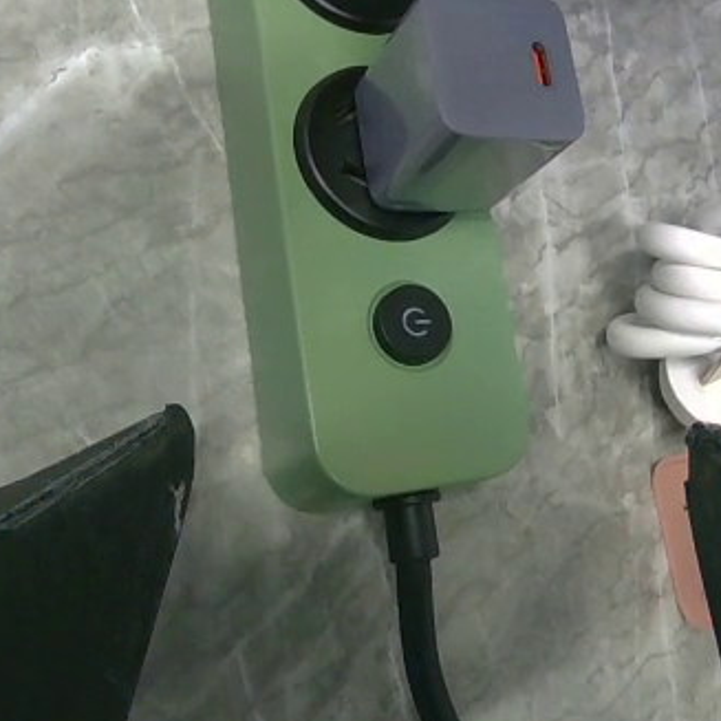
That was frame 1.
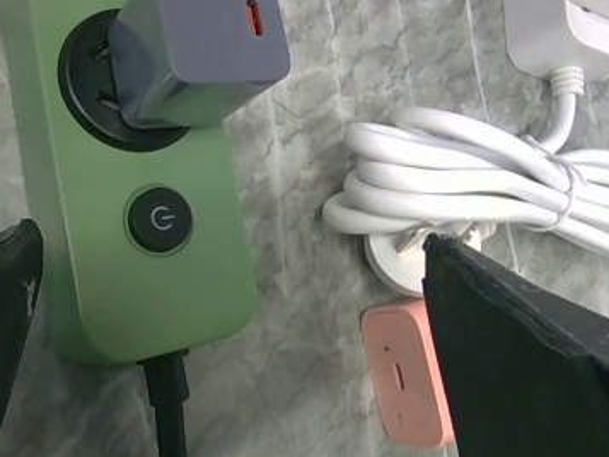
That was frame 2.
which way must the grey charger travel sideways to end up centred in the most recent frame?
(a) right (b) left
a

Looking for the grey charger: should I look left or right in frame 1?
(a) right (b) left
a

